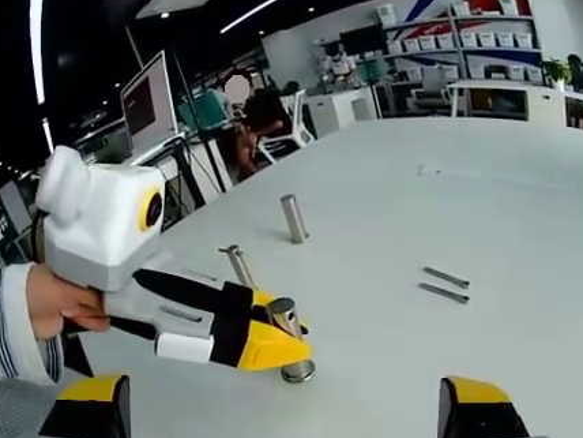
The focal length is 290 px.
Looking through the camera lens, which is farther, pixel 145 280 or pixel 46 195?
pixel 145 280

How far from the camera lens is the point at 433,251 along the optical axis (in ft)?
0.96

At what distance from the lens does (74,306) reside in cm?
14.0

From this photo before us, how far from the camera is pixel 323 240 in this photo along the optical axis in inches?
14.91

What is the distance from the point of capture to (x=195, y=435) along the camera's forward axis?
16.7cm

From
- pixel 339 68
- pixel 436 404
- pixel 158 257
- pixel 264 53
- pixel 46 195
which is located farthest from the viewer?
pixel 264 53

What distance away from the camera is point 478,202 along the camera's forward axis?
1.165 feet

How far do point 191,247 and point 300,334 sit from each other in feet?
1.16

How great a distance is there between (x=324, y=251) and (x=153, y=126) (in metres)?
0.66

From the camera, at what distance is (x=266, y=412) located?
0.584 ft

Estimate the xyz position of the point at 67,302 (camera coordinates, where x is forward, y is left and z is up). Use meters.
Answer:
(0.135, 0.139, -0.048)

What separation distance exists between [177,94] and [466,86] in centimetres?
258.6

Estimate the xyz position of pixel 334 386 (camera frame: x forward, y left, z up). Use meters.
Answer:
(0.186, -0.034, -0.122)

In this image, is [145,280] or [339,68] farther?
[339,68]

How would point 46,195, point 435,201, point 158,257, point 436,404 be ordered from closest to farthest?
point 46,195 → point 436,404 → point 158,257 → point 435,201

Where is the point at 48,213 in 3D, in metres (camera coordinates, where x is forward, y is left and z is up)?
(0.117, 0.132, 0.008)

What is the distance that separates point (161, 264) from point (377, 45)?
4153mm

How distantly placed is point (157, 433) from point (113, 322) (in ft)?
0.39

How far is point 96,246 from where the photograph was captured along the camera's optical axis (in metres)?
0.12

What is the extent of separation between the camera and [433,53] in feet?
13.26

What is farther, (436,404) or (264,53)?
(264,53)

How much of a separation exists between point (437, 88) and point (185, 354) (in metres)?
5.29

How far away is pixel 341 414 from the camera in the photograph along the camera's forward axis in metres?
0.16
